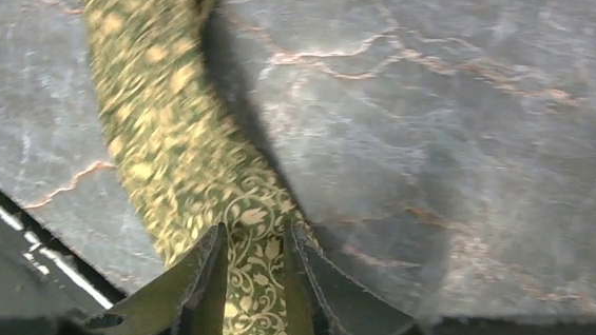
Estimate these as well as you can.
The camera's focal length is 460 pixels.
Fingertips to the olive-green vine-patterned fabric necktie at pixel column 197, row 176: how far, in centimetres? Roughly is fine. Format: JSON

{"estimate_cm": 3}

